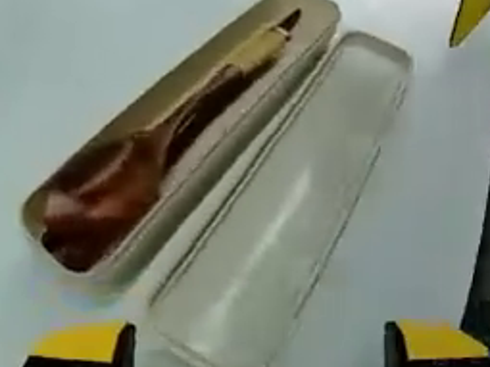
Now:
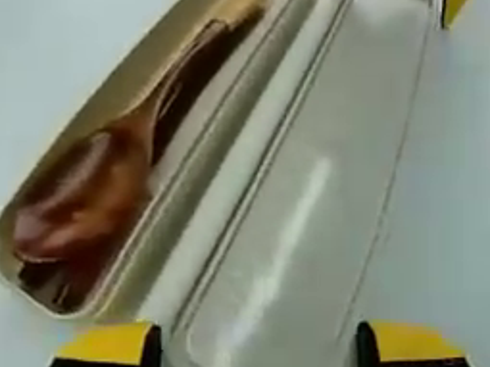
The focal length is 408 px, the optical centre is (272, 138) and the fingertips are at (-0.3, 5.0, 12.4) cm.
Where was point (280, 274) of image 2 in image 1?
[252, 265]
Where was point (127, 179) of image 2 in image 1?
[145, 179]
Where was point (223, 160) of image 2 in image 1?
[221, 177]
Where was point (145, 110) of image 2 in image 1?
[164, 128]
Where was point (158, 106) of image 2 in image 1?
[175, 127]
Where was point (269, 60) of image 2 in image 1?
[275, 103]
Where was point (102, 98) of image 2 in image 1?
[131, 114]
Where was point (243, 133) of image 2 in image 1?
[239, 158]
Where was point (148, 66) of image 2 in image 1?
[172, 93]
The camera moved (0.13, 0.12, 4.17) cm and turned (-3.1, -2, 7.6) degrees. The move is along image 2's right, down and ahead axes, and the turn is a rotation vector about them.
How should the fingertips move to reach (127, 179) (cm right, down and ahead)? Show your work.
Same point in image 1: (145, 179)
Lens distortion: small
With the camera's turn undone = (145, 179) rotated by (3.1, 2, -7.6) degrees = (166, 172)
Disparity in x = 166 - 127 = 39 px
Pixels from centre = 166 - 272 = -106 px
Depth = (focal length * move right - pixels from centre * move ahead) / disparity = (408 * 0.13 - (-106) * 4.17) / 39 = (53.04 - (-442.02)) / 39 = 495.06 / 39 = 12.7 cm
Right of the camera ~ -4.7 cm
Down from the camera ~ 1.4 cm
Offset = (right, down, depth) - fingertips = (-4.7, 1.4, 12.7) - (-0.3, 5.0, 12.4) = (-4.4, -3.6, 0.3) cm
If I closed now, would that point be between the fingertips? no
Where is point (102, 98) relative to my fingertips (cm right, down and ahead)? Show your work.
Same point in image 1: (131, 114)
Lens distortion: noticeable, but triangulation still works here
With the camera's turn undone = (131, 114) rotated by (3.1, 2, -7.6) degrees = (143, 110)
Disparity in x = 143 - 102 = 41 px
Pixels from centre = 143 - 272 = -129 px
Depth = (focal length * move right - pixels from centre * move ahead) / disparity = (408 * 0.13 - (-129) * 4.17) / 41 = (53.04 - (-537.93)) / 41 = 590.97 / 41 = 14.4 cm
Right of the camera ~ -6.4 cm
Down from the camera ~ -1.5 cm
Offset = (right, down, depth) - fingertips = (-6.4, -1.5, 14.4) - (-0.3, 5.0, 12.4) = (-6.1, -6.5, 2.0) cm
If I closed now, would that point be between the fingertips? no
